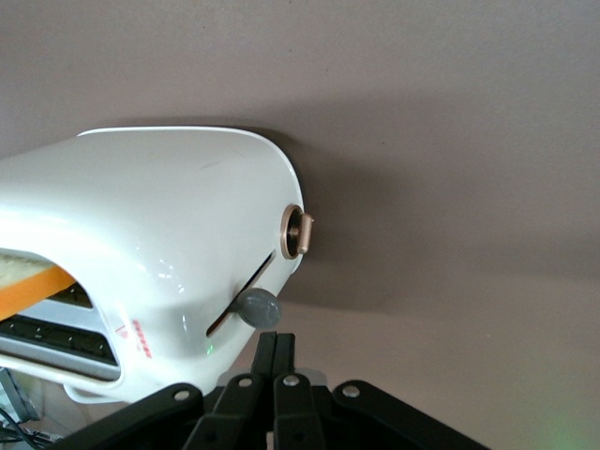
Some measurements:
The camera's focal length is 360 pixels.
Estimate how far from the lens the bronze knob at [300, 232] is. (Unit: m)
0.252 metres

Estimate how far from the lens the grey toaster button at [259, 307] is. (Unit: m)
0.185 metres

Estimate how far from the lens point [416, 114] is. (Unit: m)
0.235 metres

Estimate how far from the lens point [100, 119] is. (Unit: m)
0.318 metres

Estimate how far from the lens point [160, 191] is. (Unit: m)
0.178 metres

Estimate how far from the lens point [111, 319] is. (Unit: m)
0.168 metres

